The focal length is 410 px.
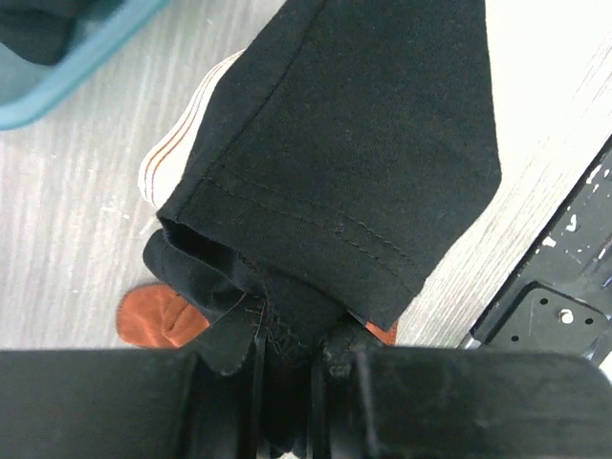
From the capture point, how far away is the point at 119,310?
387 mm

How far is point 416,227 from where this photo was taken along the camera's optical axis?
0.111 metres

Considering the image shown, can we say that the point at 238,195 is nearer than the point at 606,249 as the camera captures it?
Yes

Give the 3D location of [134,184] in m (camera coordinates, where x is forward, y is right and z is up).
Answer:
(0.350, -0.148, 0.039)

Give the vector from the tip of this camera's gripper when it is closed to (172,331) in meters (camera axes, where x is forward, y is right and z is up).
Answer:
(0.208, -0.110, -0.070)

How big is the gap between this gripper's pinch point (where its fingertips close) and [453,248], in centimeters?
22.8

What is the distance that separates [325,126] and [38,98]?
223 millimetres

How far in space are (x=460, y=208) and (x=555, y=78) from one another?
0.760ft

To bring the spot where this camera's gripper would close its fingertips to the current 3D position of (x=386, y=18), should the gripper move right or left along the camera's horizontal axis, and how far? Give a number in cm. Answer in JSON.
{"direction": "right", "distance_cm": 2.9}

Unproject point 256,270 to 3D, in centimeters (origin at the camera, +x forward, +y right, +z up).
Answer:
(10.6, -1.3, -1.0)

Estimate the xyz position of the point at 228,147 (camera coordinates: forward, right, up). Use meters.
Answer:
(0.104, -0.020, 0.021)

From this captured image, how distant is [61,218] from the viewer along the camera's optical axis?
0.371 meters

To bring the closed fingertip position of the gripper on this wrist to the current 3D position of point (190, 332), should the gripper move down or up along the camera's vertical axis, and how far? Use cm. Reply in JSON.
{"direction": "down", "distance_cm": 7.1}

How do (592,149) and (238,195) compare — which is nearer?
(238,195)

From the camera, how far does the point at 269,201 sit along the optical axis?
0.345ft

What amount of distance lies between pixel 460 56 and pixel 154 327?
1.159 feet

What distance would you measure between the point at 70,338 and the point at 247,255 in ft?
1.340

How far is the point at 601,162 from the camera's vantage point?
299 mm

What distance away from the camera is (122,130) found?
33.4 centimetres

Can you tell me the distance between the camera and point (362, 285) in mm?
103

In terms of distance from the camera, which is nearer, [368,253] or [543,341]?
[368,253]

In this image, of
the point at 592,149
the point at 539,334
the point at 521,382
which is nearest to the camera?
the point at 521,382

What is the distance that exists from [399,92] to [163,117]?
25.9 cm

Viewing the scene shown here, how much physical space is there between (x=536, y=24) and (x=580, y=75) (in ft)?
0.151

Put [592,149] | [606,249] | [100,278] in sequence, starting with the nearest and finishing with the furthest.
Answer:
1. [592,149]
2. [606,249]
3. [100,278]

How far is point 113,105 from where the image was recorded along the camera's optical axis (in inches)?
12.87

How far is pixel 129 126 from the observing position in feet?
1.089
